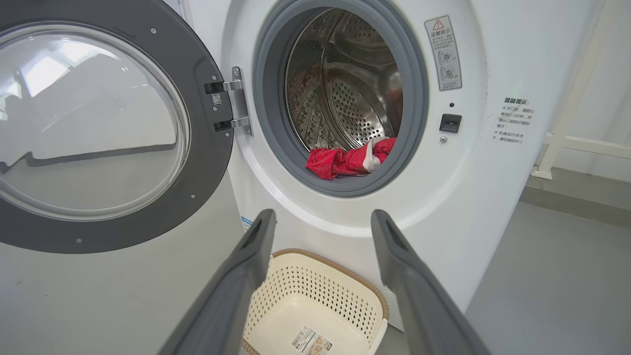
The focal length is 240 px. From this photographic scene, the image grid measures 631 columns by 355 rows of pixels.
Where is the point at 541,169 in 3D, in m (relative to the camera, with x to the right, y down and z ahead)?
(0.953, -0.112, 0.975)

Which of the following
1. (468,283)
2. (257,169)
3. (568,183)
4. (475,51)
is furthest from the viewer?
(568,183)

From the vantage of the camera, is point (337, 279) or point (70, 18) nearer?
point (70, 18)

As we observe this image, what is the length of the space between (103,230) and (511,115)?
2.128 ft

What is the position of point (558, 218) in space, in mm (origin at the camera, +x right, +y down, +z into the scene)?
(913, 82, 861)

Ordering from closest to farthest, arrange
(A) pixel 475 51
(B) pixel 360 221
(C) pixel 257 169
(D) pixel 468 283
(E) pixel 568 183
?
1. (A) pixel 475 51
2. (D) pixel 468 283
3. (B) pixel 360 221
4. (C) pixel 257 169
5. (E) pixel 568 183

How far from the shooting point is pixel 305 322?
1.881 feet

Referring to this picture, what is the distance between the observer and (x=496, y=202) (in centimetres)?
29.5

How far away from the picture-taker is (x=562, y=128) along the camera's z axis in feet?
2.919

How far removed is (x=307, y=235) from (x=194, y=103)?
0.354 meters

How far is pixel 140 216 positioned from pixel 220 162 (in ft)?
0.607

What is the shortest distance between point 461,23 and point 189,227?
0.976m

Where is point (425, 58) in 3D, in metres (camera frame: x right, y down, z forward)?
(0.136, -0.168, 0.289)

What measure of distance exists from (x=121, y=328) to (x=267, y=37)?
0.733 metres

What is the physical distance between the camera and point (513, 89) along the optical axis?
0.784 feet

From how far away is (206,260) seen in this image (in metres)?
0.770

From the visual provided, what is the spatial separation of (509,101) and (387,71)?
47.1 cm

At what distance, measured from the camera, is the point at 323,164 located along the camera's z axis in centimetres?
49.7

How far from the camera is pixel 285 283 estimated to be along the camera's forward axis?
0.614 m

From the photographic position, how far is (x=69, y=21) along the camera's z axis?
1.020 ft

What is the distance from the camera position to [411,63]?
30.0 cm

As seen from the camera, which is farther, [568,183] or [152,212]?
[568,183]

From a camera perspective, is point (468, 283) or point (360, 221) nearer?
point (468, 283)
